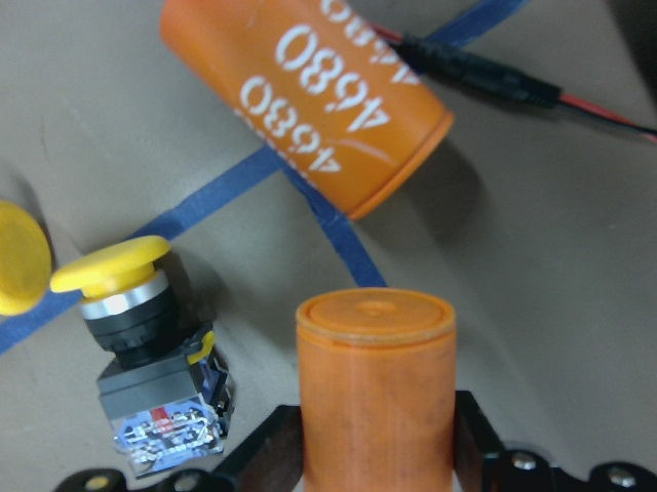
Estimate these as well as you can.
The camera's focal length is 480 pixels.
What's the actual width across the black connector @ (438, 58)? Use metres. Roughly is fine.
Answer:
0.01m.
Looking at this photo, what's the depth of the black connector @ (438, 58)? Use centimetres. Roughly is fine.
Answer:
17cm.
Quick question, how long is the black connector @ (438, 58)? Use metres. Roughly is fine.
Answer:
0.06m.
